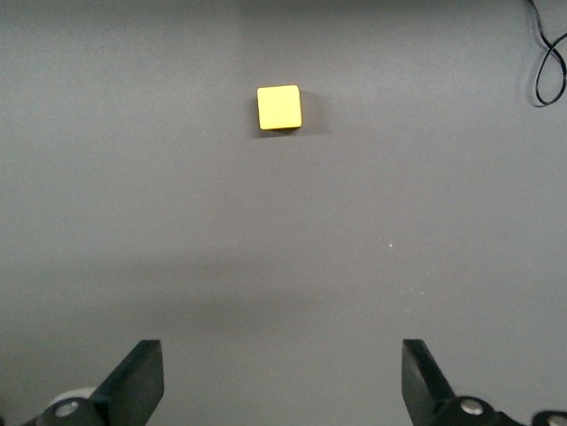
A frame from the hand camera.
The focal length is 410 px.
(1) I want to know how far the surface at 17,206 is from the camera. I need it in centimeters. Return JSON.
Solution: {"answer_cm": 59}
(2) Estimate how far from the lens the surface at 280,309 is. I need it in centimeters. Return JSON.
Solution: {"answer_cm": 60}
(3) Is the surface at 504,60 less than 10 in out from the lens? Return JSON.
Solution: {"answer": false}
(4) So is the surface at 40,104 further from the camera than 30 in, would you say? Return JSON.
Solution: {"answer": false}
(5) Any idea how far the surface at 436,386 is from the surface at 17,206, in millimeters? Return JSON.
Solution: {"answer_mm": 641}
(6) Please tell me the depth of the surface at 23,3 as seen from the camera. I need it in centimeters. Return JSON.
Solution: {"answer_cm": 54}
